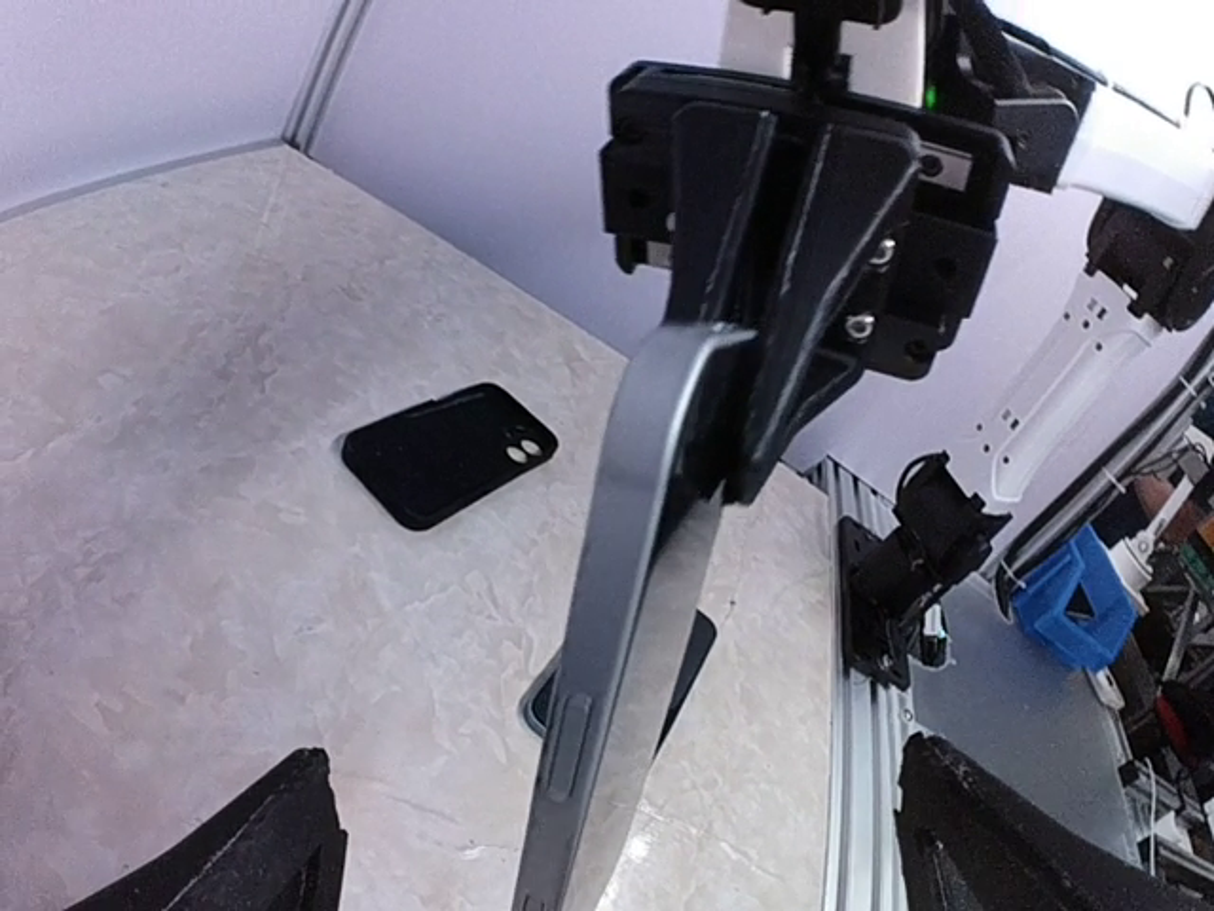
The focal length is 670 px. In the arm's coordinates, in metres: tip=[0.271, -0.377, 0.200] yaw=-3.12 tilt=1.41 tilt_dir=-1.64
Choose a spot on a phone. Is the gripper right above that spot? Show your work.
Phone: pixel (636, 629)
Spot straight below the gripper: below the image
Offset right in the image: about -0.016 m
Offset up in the image: about 0.002 m
Image right, in the arm's axes = (cos(yaw), sin(yaw)) = (cos(-3.12), sin(-3.12)) = (-1.000, -0.022)
Image up, in the arm's axes = (-sin(yaw), cos(yaw)) = (0.022, -1.000)
Move = offset right * image right + offset up * image up = -0.016 * (-1.000, -0.022) + 0.002 * (0.022, -1.000) = (0.016, -0.002) m
New position = tip + move = (0.271, -0.377) + (0.016, -0.002) = (0.287, -0.379) m
Length of the move = sqrt(0.016^2 + (-0.002)^2) = 0.016 m
Lined up (within 0.02 m)? 0.016 < 0.02, so yes
